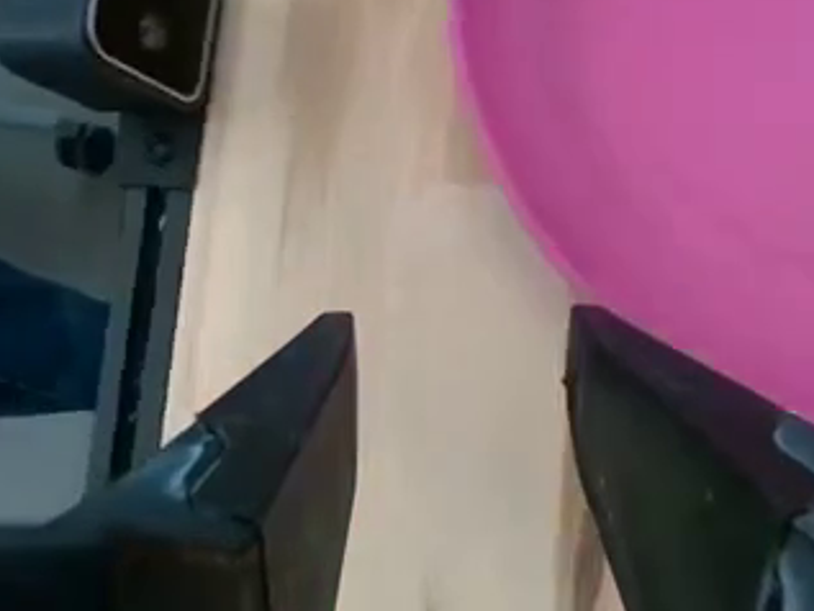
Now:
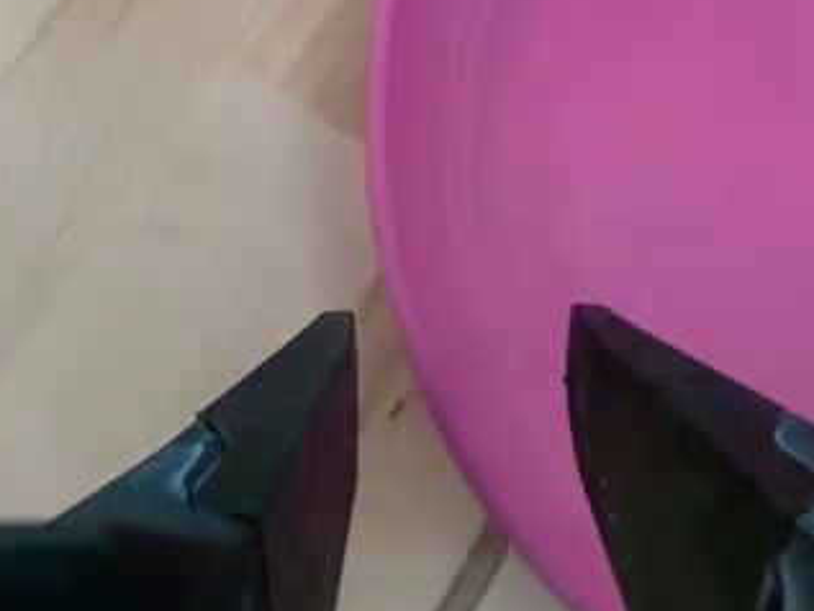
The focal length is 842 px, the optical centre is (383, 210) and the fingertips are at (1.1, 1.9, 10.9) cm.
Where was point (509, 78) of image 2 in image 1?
[590, 83]
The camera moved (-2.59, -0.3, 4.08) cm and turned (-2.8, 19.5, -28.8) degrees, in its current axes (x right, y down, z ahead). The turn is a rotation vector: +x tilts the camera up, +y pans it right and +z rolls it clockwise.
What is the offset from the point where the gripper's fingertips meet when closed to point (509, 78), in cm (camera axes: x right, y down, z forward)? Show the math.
Same point in image 1: (590, 83)
Lens distortion: small
With the camera's turn undone = (590, 83) rotated by (2.8, -19.5, 28.8) degrees = (356, 90)
Parallax in x = 356 - 509 = -153 px
Pixels from centre = 356 - 383 = -27 px
Depth = (focal length · move right - pixels from centre · move ahead) / parallax = (842 · (-2.59) - (-27) · 4.08) / (-153) = (-2180.78 - (-110.16)) / (-153) = -2070.62 / (-153) = 13.5 cm
Right of the camera = (x - centre x) · depth / focal length = (509 - 383) · 13.5 / 842 = 2.0 cm
Down from the camera = (y - centre y) · depth / focal length = (78 - 210) · 13.5 / 842 = -2.1 cm
From the fingertips = (right, down, depth) - fingertips = (2.0, -2.1, 13.5) - (1.1, 1.9, 10.9) = (0.9, -4.0, 2.6) cm
Would closing now pinch that exact spot? no
